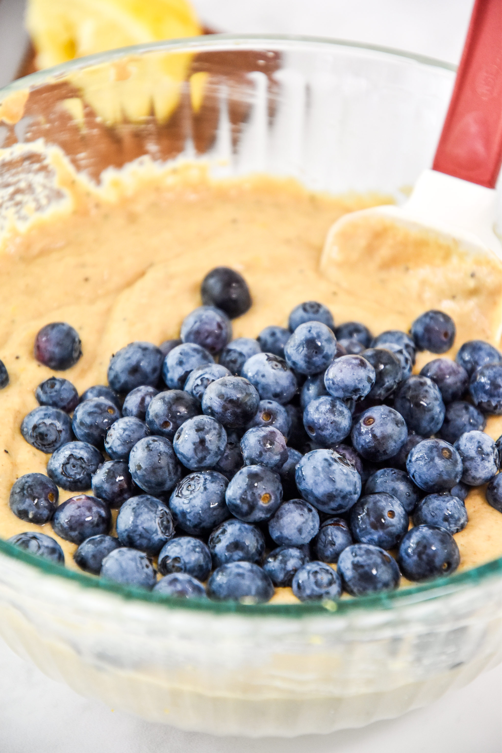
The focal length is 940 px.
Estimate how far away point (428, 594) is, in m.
0.170
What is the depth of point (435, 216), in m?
0.287
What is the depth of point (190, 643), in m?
0.171
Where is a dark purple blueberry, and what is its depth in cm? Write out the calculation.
Location: (427, 553)
Edges: (397, 558), (458, 547)
Span in pixels = sqrt((458 - 397)**2 + (558 - 547)**2) = 62 px
True span ~ 1.4 cm
Distance from the camera = focal length * true span / span in pixels = 940 * 1.4 / 62 = 21.2 cm
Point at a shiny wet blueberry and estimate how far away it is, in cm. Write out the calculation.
Location: (144, 524)
Edges: (126, 500), (162, 546)
Span in pixels = sqrt((162 - 126)**2 + (546 - 500)**2) = 58 px
True span ~ 1.4 cm
Distance from the camera = focal length * true span / span in pixels = 940 * 1.4 / 58 = 22.7 cm
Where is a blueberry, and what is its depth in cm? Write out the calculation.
Location: (199, 502)
Edges: (186, 532), (214, 470)
Span in pixels = sqrt((214 - 186)**2 + (532 - 470)**2) = 68 px
True span ~ 1.6 cm
Distance from the camera = focal length * true span / span in pixels = 940 * 1.6 / 68 = 22.1 cm
